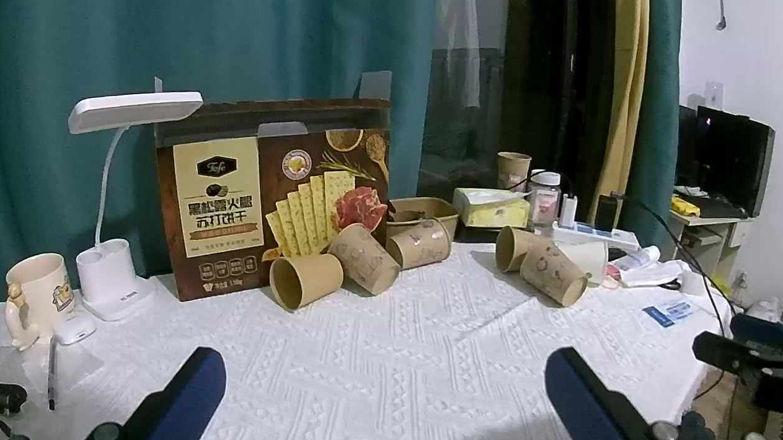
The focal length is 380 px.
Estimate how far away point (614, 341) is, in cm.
42.2
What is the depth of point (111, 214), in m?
0.486
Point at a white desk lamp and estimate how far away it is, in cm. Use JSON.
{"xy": [114, 291], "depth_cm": 43.4}
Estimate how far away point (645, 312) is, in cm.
47.4
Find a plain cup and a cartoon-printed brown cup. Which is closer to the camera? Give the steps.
Plain cup: pixel (300, 280), depth ≈ 45.5 cm
Cartoon-printed brown cup: pixel (365, 263), depth ≈ 50.8 cm
Compare the depths: 45.5 < 50.8
Closer: plain cup
